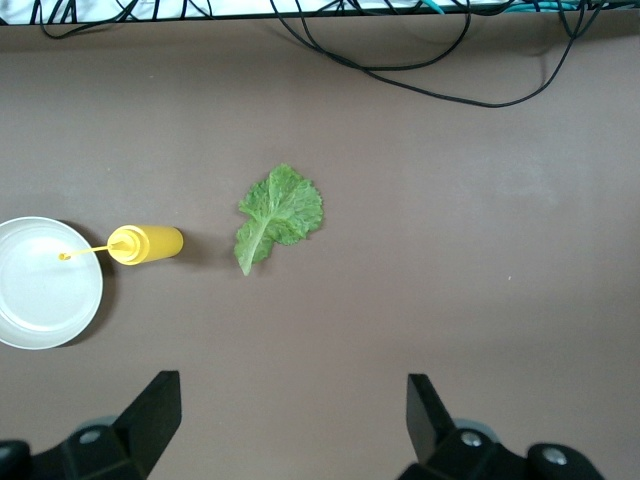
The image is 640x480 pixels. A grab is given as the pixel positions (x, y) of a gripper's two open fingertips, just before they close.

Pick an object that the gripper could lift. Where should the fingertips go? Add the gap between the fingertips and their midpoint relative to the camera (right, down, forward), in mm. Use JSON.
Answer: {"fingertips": [[134, 217], [137, 271]], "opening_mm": 67, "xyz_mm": [-230, 4, 475]}

